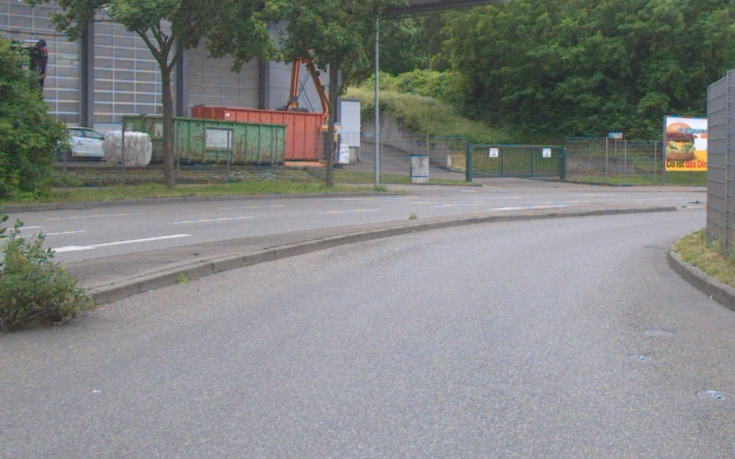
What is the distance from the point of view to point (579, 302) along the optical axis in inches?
452

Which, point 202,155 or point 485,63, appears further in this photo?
point 485,63

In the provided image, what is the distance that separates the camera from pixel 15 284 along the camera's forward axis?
29.7 ft

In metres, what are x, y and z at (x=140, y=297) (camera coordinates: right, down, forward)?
(-2.32, 0.66, 11.50)

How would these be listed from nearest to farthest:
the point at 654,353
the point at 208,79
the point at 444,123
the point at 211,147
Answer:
the point at 654,353 → the point at 211,147 → the point at 208,79 → the point at 444,123

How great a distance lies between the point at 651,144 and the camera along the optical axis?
59.9 meters

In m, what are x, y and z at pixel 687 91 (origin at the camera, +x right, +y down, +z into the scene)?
(18.56, -7.63, 61.06)

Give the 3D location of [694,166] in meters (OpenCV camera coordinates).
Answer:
(16.55, -3.01, 53.35)

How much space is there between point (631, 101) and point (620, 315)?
54225 millimetres

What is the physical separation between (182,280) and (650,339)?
5698 millimetres

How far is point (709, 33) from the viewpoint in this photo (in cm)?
5775

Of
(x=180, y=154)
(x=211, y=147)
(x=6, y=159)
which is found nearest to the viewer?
(x=6, y=159)

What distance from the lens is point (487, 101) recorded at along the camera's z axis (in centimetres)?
7374

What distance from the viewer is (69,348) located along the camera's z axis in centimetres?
866

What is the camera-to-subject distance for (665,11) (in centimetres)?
5807

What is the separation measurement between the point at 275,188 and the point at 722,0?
32.6m

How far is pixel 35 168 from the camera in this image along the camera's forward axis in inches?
1162

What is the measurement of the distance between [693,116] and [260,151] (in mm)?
26985

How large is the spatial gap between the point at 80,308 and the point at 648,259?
1006 cm

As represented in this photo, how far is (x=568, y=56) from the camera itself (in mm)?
62245

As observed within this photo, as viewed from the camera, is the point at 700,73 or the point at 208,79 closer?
the point at 208,79

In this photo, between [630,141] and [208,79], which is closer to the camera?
[208,79]

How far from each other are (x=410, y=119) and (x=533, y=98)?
26.8 ft
